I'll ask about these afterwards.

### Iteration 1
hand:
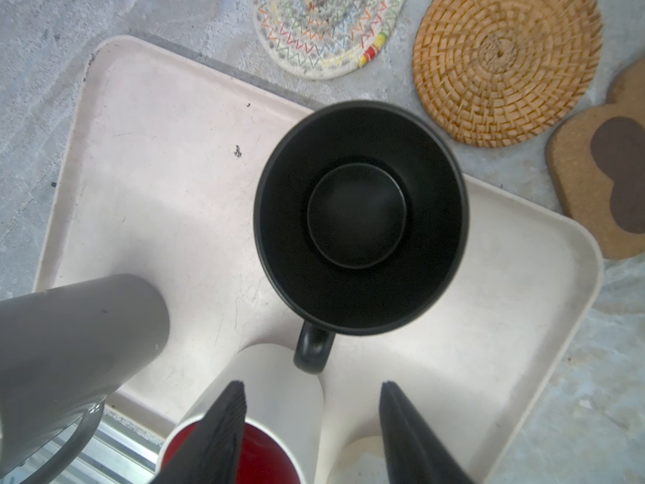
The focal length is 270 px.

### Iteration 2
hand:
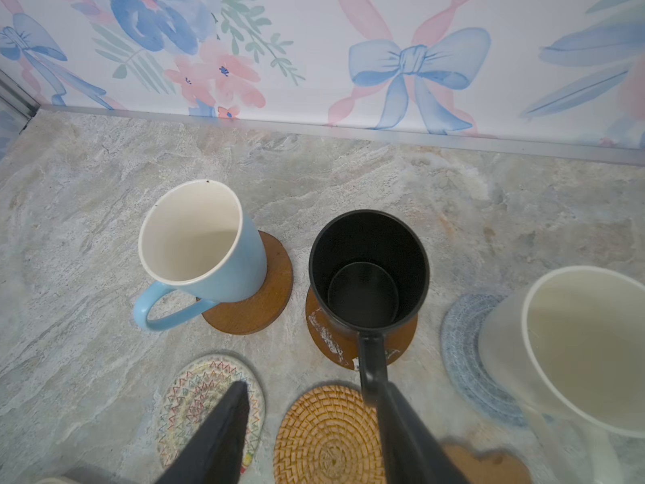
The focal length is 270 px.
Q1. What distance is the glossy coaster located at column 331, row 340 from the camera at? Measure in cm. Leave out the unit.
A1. 26.0

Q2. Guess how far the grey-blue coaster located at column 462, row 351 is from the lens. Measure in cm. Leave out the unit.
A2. 25.1

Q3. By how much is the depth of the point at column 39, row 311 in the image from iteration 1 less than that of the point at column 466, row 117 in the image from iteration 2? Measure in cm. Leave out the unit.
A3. 20.9

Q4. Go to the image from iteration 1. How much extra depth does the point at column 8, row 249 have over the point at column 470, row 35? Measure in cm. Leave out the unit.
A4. 6.2

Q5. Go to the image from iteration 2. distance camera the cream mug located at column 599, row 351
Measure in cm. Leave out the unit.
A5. 19.5

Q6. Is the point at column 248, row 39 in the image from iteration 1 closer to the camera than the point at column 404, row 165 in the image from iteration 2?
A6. Yes

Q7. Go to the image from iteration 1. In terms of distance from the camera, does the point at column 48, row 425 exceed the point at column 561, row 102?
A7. No

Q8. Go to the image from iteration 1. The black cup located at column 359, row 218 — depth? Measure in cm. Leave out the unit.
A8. 19.3

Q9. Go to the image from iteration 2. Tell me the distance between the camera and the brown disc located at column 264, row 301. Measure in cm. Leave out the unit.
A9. 28.1

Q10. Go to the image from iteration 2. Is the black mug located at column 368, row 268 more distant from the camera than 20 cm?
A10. Yes

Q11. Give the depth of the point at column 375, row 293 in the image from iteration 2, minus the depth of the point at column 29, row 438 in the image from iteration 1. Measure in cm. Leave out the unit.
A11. 14.7

